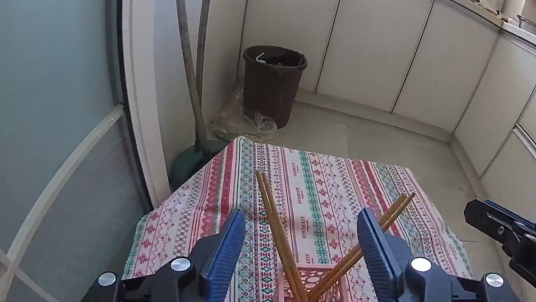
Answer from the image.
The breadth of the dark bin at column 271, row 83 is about 21.1 centimetres.
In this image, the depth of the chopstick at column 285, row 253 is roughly 26.1 centimetres.
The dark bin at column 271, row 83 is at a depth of 94.0 centimetres.
